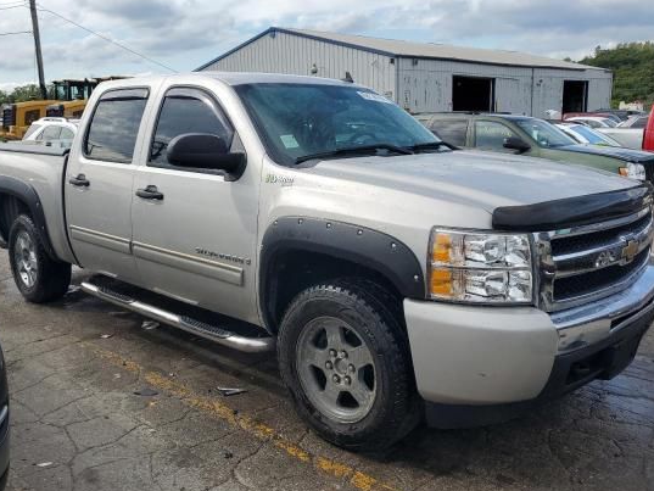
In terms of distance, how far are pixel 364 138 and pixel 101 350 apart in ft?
8.23

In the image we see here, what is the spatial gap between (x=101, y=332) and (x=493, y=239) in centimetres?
366

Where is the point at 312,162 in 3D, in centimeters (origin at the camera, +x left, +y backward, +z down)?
(8, -360, -44)

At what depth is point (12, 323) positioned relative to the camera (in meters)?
5.62

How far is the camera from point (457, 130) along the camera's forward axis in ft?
32.8

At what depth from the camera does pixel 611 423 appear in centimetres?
369

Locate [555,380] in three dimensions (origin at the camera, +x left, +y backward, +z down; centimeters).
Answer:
(-95, -280, 56)

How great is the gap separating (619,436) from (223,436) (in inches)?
81.7

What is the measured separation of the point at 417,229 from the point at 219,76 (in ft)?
6.46

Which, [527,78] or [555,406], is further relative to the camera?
[527,78]

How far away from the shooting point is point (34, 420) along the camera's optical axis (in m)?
3.79

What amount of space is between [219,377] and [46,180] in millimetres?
2273

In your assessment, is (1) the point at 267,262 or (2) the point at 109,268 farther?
(2) the point at 109,268

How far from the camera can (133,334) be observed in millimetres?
5286

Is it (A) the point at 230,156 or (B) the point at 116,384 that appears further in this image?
(B) the point at 116,384

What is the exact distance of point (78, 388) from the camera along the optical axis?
4255mm

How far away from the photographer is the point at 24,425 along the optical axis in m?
3.72

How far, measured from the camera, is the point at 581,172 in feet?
12.1

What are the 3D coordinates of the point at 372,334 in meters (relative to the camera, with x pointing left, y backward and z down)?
(-0.20, -3.04, 0.40)

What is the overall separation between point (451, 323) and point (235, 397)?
5.91 feet

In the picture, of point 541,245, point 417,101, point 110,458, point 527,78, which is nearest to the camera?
point 541,245

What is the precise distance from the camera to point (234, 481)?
313 cm

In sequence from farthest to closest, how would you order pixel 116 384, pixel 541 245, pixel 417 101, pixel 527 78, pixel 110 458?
pixel 527 78, pixel 417 101, pixel 116 384, pixel 110 458, pixel 541 245
